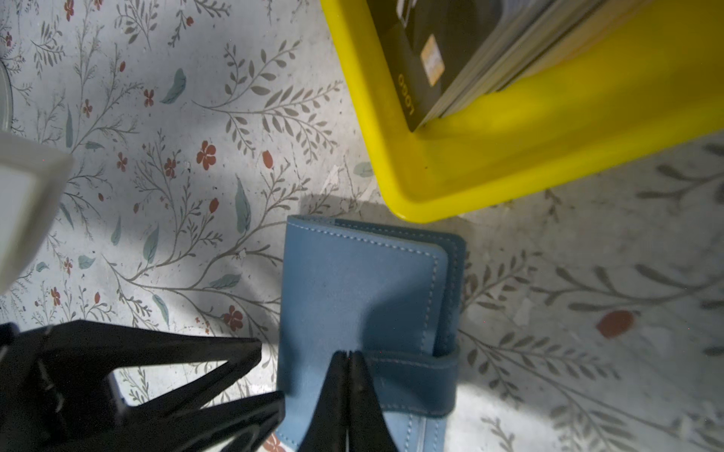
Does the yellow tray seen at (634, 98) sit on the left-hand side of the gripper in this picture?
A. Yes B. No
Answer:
B
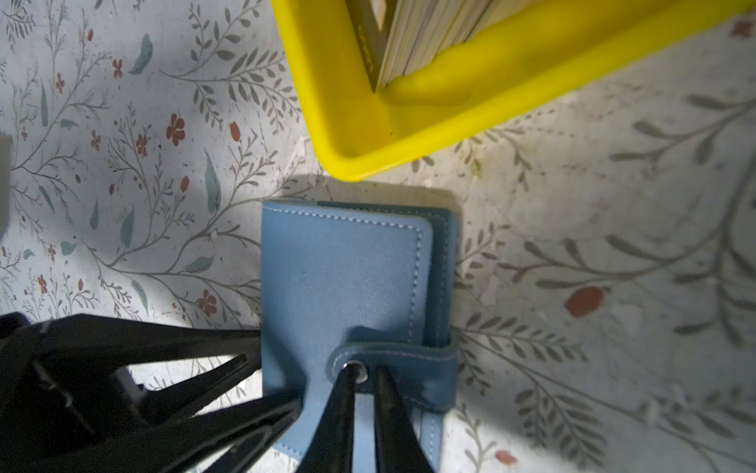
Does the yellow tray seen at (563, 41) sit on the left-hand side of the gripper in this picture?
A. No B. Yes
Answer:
A
